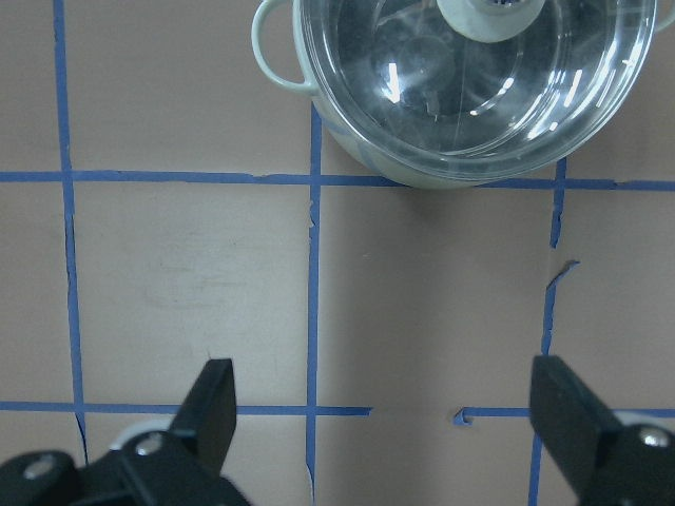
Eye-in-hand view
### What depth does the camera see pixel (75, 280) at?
about 49.0 centimetres

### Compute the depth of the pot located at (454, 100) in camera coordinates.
about 43.3 centimetres

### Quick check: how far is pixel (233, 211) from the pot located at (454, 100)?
about 23.1 centimetres

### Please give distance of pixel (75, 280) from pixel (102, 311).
about 4.0 centimetres

